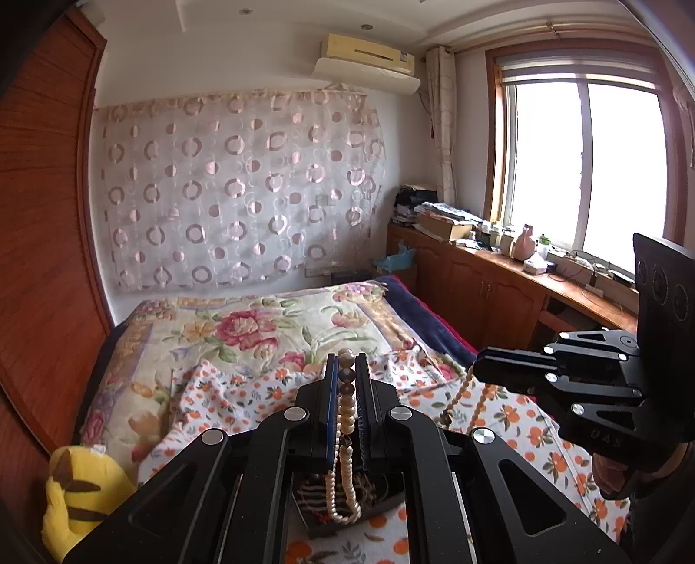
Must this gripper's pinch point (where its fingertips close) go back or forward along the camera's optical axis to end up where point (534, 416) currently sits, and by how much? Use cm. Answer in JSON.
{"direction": "forward", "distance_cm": 24.1}

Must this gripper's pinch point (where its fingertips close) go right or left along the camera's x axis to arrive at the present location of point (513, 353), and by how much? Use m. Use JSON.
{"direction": "right", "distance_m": 0.102}

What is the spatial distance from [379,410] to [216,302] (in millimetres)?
1368

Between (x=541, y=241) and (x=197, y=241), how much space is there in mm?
2368

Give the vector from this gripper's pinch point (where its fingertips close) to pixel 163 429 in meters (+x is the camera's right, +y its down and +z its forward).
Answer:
(-0.519, 0.345, 0.424)

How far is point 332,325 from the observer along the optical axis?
1.157 metres

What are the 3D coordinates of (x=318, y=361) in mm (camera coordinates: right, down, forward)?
(-102, 235, 932)

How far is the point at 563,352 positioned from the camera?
0.424 feet

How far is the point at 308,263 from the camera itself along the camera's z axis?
2190mm

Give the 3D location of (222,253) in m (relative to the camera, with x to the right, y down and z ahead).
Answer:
(-0.949, -0.318, 1.858)

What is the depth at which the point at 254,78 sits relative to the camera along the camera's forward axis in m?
1.406

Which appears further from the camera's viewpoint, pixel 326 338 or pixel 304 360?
pixel 326 338

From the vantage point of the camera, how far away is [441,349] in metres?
1.022

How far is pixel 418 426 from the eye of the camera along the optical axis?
0.073 m

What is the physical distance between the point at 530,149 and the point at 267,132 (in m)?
1.936

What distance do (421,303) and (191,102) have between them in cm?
207.2

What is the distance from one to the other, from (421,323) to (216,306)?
1004mm

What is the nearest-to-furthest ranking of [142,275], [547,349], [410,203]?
[547,349], [142,275], [410,203]

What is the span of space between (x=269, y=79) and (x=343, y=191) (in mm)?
1120

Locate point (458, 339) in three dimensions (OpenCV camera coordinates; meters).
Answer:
(0.486, 0.191, 1.092)

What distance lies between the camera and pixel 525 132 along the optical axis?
4.527 ft

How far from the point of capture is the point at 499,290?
4.512 feet

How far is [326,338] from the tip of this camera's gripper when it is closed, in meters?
0.959

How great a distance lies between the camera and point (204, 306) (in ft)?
3.981

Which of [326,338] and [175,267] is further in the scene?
[175,267]

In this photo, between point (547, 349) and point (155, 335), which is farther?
point (155, 335)

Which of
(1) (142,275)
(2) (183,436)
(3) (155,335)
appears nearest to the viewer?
(2) (183,436)
